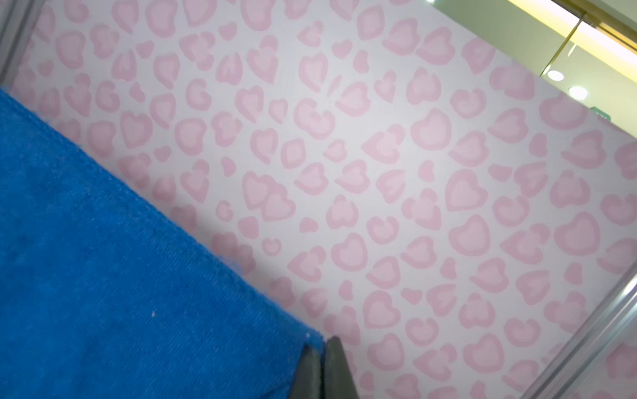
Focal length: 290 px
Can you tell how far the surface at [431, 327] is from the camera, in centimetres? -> Estimated at 55.2 centimetres.
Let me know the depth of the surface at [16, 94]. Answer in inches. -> Approximately 23.9 inches.
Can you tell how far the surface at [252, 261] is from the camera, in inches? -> Somewhere near 23.2 inches.
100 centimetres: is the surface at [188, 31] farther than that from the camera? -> no
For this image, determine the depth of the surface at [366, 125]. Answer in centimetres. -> It's roughly 53.3 centimetres from the lens.
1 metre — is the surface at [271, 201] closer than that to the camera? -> yes
